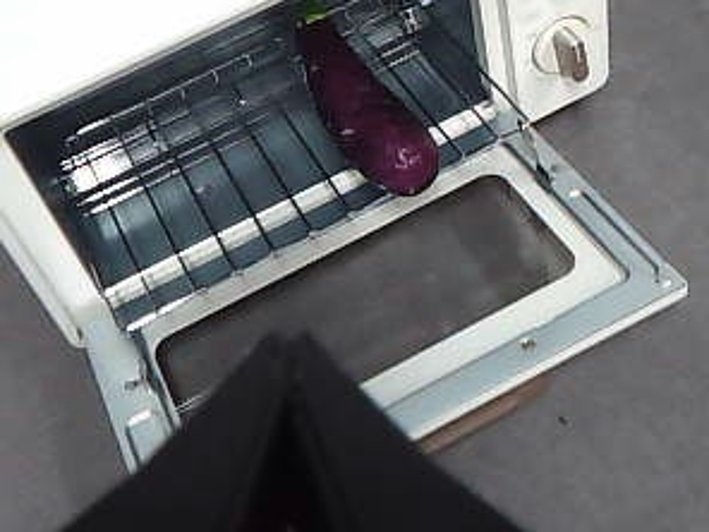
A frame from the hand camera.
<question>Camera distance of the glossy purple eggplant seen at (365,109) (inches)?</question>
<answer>22.8 inches.</answer>
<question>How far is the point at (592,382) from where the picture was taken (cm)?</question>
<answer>The depth is 58.9 centimeters.</answer>
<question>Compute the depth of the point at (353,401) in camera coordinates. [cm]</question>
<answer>11.1 centimeters or so.</answer>
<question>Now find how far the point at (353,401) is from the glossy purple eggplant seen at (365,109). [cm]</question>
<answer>It's about 47.8 centimeters.</answer>
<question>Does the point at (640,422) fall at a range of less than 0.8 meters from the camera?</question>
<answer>yes</answer>
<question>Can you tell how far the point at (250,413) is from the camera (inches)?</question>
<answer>About 4.2 inches.</answer>
